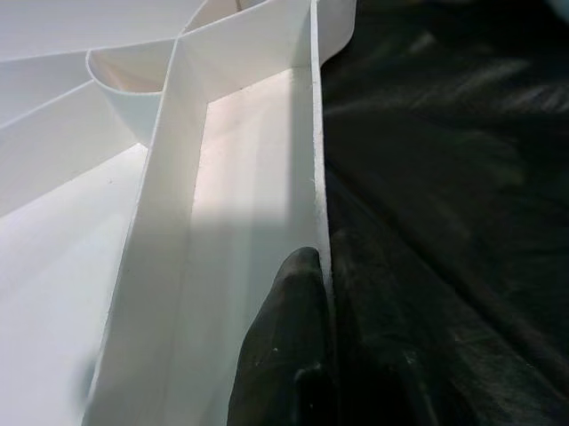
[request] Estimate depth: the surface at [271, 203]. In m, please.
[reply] Maybe 0.160m.
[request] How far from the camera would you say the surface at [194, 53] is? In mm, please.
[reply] Looks like 198mm.
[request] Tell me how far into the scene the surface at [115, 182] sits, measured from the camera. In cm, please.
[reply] About 19.6cm from the camera.
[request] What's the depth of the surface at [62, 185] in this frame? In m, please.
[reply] It's 0.219m away.
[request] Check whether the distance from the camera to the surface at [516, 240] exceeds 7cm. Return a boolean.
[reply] True
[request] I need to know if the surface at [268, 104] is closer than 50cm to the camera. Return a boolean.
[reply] True
